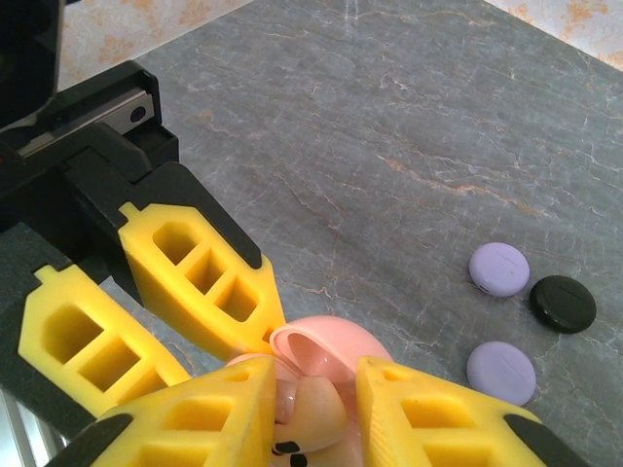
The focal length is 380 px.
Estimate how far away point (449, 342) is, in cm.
32.0
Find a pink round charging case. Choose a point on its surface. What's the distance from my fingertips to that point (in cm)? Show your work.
Where the fingertips would meet: pixel (316, 373), depth: about 9.3 cm
Pink round charging case: pixel (323, 345), depth: about 9.7 cm
Forward = object depth - fingertip depth = 9.7 - 9.3 = 0.4 cm
Right of the fingertips: about 0.2 cm
Down from the fingertips: about -0.6 cm
Distance = sqrt(forward^2 + right^2 + down^2) = sqrt(0.4^2 + 0.2^2 + (-0.6)^2) = 0.7 cm
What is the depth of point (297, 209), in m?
0.395
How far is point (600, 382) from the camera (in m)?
0.297
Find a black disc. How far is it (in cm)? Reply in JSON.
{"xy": [563, 304], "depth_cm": 31.0}
